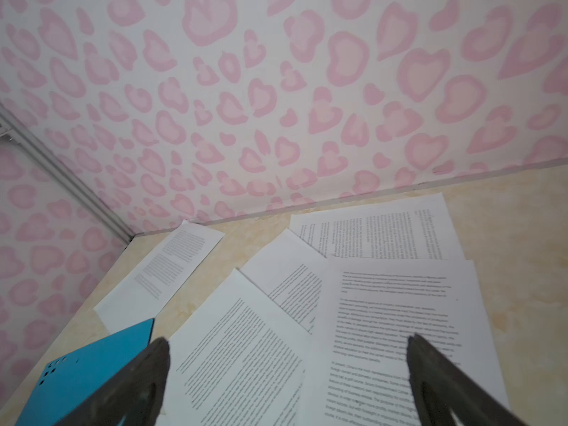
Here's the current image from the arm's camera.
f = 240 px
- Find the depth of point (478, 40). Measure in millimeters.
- Close to 335 millimeters.
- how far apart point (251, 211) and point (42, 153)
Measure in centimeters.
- 57.5 centimeters
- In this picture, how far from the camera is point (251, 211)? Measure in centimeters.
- It's about 64.6 centimeters away.
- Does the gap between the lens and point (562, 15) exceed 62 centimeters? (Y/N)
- N
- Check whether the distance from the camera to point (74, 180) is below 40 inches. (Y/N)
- Y
